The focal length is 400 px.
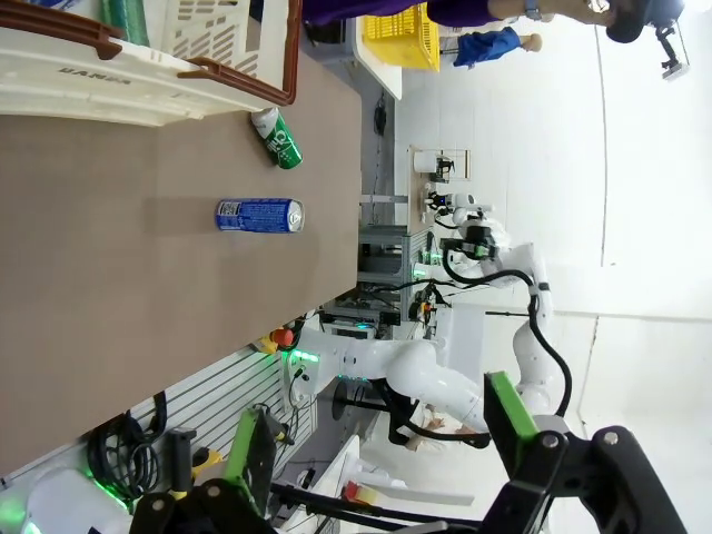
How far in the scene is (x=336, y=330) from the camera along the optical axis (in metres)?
3.127

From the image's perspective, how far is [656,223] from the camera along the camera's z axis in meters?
3.363

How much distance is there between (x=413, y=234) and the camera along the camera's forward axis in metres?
2.739

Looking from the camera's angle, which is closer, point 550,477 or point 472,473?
point 550,477

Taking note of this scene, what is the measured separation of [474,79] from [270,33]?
4.234m

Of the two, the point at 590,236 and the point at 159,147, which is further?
the point at 590,236

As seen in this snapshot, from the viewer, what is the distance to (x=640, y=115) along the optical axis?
3257 millimetres

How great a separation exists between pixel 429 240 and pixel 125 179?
9.623 ft

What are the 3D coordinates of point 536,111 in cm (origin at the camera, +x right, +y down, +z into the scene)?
(189.1, -170.1, 372.4)

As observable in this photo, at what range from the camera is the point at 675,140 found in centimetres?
312.4

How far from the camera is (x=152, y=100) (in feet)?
1.074

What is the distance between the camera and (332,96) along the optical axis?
95.1 cm

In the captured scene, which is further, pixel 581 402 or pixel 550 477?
pixel 581 402

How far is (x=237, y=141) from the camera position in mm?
624

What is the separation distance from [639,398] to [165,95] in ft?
16.373

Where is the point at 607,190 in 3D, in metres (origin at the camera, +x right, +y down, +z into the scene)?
(2.590, -0.855, 3.551)

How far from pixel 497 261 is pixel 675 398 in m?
4.286
